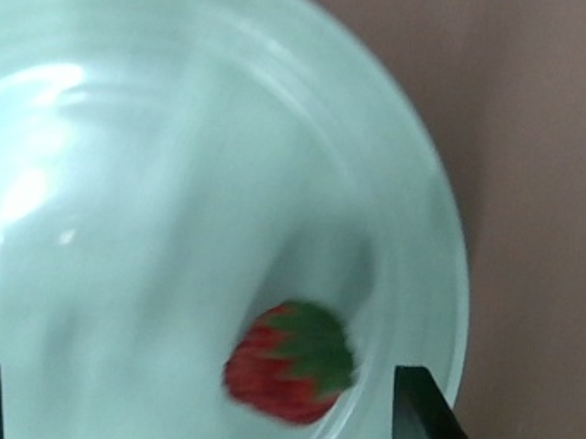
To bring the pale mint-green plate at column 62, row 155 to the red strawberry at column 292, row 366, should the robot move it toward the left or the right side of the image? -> Right
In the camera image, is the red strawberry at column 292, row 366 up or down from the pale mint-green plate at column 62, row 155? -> Down
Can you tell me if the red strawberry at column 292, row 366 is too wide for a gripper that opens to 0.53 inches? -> Yes
